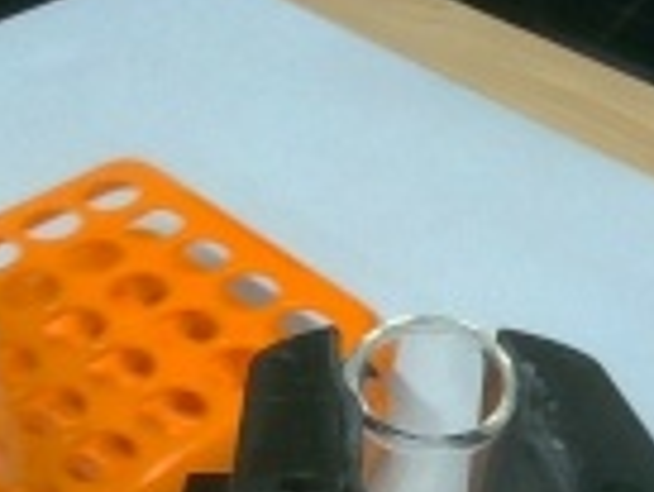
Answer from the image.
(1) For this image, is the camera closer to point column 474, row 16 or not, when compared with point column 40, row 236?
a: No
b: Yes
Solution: a
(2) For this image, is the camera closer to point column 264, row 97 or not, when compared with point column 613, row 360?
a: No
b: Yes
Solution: a
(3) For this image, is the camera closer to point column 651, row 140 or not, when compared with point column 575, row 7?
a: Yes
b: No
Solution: a
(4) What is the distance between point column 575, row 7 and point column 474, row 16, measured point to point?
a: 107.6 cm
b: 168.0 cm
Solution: a
